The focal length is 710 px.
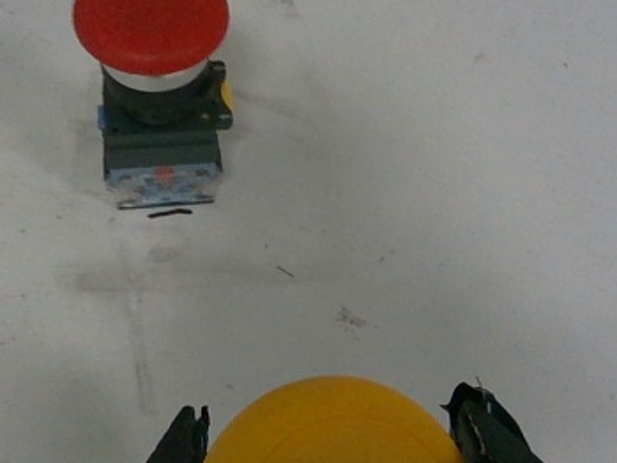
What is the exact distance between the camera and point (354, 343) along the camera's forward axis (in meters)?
0.219

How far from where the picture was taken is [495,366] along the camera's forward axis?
8.80 inches

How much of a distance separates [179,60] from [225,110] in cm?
3.4

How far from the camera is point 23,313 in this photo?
207mm

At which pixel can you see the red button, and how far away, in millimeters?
(149, 13), 173 millimeters

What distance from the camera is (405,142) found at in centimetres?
25.8

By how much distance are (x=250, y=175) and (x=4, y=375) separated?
0.102m

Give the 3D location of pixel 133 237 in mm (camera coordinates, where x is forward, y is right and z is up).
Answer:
(224, -57, -2)

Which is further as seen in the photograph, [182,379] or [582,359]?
[582,359]

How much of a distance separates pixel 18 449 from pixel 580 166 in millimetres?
212

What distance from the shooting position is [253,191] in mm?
239

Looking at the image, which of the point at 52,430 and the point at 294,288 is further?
the point at 294,288

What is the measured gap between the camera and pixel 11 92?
0.243 metres

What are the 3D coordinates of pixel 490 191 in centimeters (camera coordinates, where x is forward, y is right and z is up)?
(25.4, 6.3, 1.4)

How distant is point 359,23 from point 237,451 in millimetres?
230

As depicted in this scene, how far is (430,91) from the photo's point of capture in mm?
271

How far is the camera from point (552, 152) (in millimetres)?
266

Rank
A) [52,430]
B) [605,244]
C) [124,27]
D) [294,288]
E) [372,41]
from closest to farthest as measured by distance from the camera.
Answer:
[124,27] < [52,430] < [294,288] < [605,244] < [372,41]
